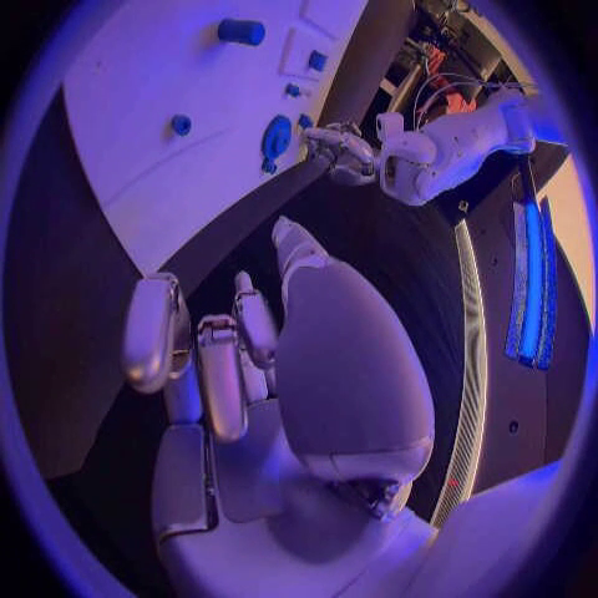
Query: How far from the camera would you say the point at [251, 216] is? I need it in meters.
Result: Estimated at 0.342 meters.
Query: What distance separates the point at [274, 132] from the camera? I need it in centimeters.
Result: Estimated at 20.1 centimeters.
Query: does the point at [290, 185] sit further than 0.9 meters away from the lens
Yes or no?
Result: No.
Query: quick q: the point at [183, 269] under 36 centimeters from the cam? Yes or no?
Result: Yes.
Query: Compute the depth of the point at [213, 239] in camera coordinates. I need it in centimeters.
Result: Somewhere near 27.3 centimeters.
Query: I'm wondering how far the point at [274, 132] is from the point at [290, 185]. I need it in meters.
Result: Somewhere around 0.219 meters.
